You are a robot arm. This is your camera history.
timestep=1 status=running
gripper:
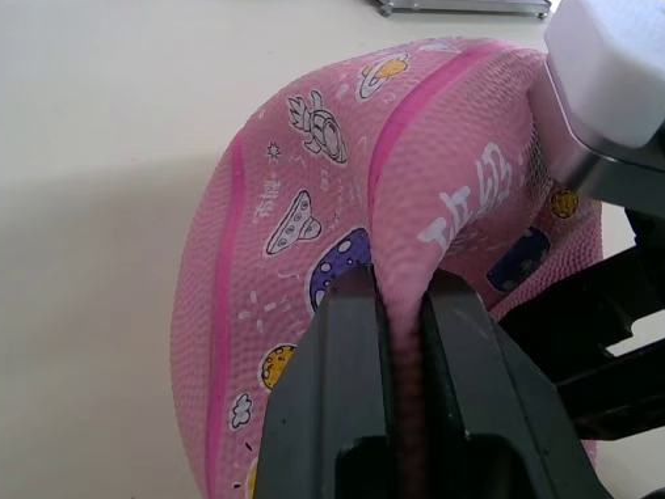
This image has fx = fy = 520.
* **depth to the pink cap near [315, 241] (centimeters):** 11.8
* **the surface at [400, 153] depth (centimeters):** 8.2
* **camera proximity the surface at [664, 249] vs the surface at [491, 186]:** surface at [491, 186]
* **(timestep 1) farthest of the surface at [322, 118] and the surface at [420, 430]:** surface at [322, 118]
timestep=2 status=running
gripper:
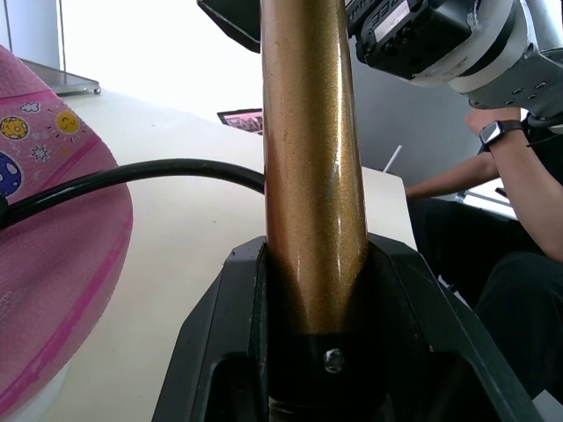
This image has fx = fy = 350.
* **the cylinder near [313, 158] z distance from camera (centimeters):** 8.1
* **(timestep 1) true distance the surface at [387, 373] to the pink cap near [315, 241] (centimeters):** 5.6
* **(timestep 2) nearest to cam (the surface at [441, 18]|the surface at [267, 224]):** surface at [267, 224]
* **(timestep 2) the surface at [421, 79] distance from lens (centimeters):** 17.5
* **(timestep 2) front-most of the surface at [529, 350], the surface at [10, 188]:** surface at [10, 188]
